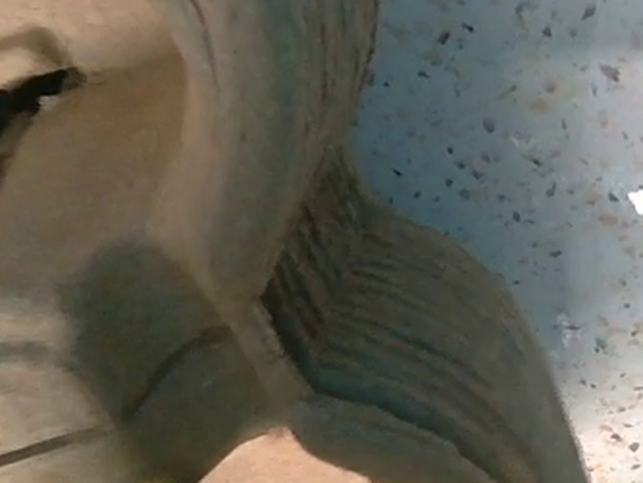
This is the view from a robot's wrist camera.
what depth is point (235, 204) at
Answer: 7.3 cm
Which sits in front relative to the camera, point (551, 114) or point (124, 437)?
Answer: Point (124, 437)
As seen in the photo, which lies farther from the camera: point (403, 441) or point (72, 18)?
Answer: Point (72, 18)
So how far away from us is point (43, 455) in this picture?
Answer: 8.2 cm
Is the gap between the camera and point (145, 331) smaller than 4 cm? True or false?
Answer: False
